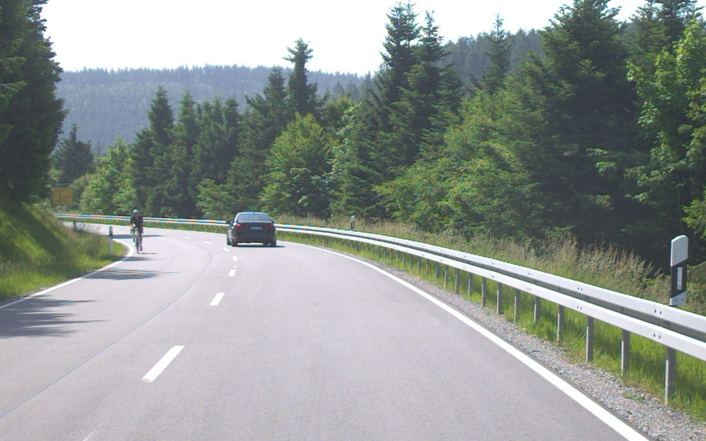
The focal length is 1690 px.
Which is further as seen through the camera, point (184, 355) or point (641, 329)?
point (184, 355)

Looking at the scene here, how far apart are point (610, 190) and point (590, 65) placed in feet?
12.4

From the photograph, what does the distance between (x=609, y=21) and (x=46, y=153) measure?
20982 millimetres

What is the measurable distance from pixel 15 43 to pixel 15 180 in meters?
4.90

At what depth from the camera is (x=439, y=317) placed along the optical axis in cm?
2369

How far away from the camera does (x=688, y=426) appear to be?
12.3 meters

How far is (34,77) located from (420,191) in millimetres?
21608

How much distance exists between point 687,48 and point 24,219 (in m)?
21.5

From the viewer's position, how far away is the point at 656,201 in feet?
168

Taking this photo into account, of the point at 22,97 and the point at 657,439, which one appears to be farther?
the point at 22,97

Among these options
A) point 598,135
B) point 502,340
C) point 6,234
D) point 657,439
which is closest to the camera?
point 657,439

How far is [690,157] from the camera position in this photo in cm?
4765

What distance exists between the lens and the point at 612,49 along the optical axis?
51.6m

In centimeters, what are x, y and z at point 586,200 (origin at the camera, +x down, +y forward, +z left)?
(-59, 5030, -697)

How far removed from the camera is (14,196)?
58595 mm

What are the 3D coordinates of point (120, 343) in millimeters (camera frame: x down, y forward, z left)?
(1402, 19432, 2673)

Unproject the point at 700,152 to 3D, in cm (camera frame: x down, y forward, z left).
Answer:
(-202, 5013, -1034)

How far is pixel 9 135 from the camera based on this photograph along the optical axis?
1964 inches

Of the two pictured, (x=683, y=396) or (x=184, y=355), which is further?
(x=184, y=355)

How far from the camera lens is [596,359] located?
17649mm

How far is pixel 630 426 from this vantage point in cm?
1192

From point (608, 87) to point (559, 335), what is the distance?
31.5 meters

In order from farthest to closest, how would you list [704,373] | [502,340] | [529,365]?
[502,340] > [529,365] > [704,373]
